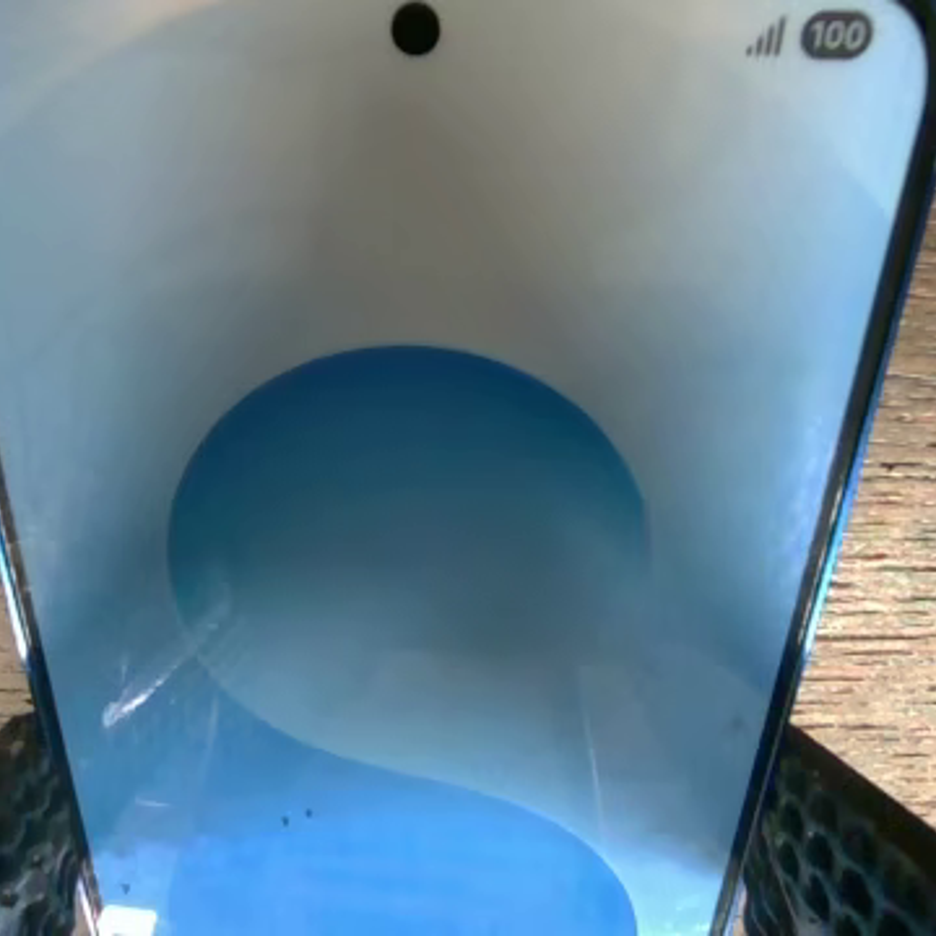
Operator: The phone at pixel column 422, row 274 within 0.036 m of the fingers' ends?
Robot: No
